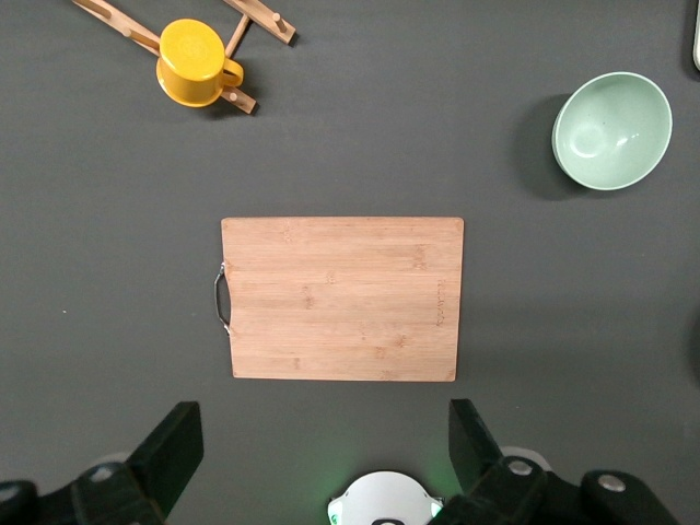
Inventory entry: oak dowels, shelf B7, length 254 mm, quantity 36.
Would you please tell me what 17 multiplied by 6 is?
It is 102.

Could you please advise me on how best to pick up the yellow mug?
Lift it by its handle.

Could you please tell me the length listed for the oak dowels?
254 mm

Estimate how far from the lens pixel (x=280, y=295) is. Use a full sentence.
Pixel (x=280, y=295) appears at a camera distance of 605 millimeters.

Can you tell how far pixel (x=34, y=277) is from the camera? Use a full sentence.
Seen from the camera, pixel (x=34, y=277) lies at a depth of 625 millimeters.

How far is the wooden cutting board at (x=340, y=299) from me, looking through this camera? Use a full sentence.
The wooden cutting board at (x=340, y=299) is at a depth of 602 millimeters.

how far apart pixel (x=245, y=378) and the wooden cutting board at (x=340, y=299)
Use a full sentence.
The real-world distance between pixel (x=245, y=378) and the wooden cutting board at (x=340, y=299) is approximately 199 millimeters.

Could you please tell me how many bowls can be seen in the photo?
There is one bowl.

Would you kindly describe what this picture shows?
A wooden cutting board lies on a dark grey surface, with a yellow mug on a wooden rack at the upper left, a pale green bowl at the upper right, and black gripper parts and a white rounded device along the bottom.

